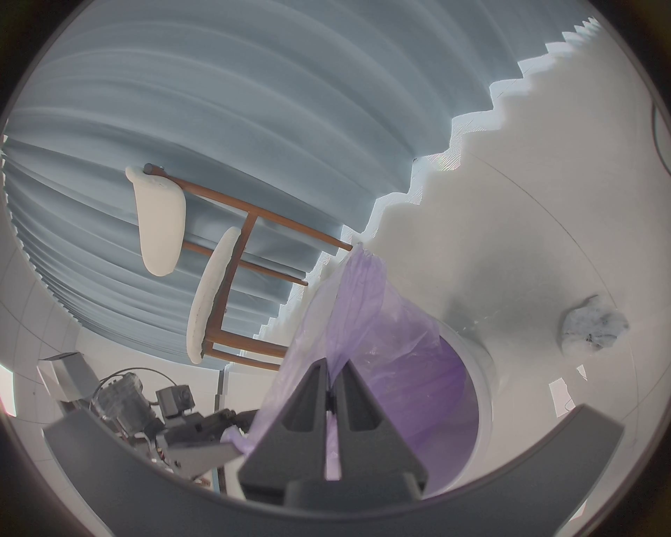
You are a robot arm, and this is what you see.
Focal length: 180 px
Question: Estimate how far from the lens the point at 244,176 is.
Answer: 45.7 centimetres

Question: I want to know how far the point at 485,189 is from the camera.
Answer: 33.1 centimetres

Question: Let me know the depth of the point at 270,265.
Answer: 79.5 centimetres

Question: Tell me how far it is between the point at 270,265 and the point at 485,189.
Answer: 81.8 centimetres

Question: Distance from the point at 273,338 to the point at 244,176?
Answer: 93.2 centimetres

